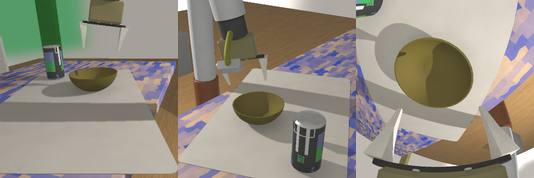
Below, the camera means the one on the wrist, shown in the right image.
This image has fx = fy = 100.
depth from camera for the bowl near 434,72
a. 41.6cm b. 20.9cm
b.
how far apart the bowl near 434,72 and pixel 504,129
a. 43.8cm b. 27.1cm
b.
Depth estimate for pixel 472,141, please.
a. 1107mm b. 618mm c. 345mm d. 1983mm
d.
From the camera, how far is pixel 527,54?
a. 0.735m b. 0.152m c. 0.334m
b.
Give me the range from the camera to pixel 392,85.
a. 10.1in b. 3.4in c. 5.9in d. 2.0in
a.
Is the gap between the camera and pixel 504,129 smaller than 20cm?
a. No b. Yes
a.
